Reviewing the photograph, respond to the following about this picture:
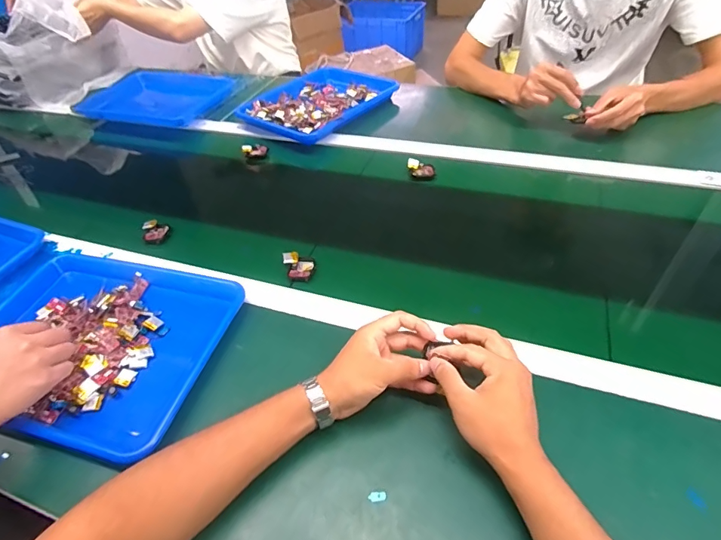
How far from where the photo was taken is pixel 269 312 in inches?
22.27

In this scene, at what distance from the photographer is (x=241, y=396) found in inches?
19.39

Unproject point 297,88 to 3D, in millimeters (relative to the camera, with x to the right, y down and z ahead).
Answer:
(-152, -433, 1023)

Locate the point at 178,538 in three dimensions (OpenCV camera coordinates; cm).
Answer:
(-15.5, 22.8, 36.1)

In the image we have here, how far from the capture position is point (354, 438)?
442 millimetres

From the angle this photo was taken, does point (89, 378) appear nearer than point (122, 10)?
Yes

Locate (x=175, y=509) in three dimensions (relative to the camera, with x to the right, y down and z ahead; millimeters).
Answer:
(-154, 199, 354)

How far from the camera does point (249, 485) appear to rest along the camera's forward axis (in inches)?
15.90

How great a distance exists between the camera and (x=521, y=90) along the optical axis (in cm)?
84.7

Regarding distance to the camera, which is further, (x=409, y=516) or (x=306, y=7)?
(x=306, y=7)

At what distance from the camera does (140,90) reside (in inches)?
43.27

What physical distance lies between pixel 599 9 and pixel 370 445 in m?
0.964

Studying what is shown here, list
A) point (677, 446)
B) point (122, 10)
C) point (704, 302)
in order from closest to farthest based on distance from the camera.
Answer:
point (677, 446), point (704, 302), point (122, 10)

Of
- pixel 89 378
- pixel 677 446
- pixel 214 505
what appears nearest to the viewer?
pixel 214 505

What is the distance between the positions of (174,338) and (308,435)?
9.07 inches

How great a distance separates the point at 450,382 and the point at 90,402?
1.314 feet

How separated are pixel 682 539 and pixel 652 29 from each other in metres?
0.946

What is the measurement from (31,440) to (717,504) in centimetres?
67.2

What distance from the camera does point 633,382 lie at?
0.468m

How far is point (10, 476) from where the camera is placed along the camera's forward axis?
45.1 cm

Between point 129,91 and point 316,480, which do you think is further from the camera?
point 129,91

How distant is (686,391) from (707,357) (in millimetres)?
175

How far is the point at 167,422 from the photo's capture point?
442 millimetres
